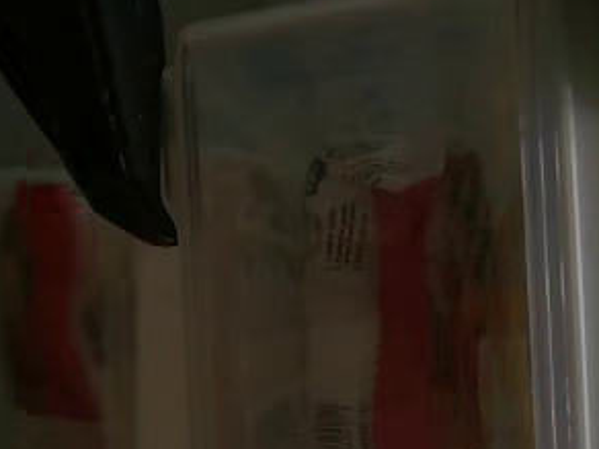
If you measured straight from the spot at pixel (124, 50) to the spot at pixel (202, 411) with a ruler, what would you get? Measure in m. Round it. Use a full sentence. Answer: The direct distance between the spot at pixel (124, 50) and the spot at pixel (202, 411) works out to 0.06 metres.
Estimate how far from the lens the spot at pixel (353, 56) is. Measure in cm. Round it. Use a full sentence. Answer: The spot at pixel (353, 56) has a depth from the camera of 11 centimetres.
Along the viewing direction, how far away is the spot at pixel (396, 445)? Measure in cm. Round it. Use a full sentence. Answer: From where the picture was taken, the spot at pixel (396, 445) is about 11 centimetres away.
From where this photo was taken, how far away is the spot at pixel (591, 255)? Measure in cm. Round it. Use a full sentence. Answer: The spot at pixel (591, 255) has a depth from the camera of 8 centimetres.
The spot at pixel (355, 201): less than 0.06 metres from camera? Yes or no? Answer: no
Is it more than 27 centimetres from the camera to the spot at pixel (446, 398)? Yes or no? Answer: no
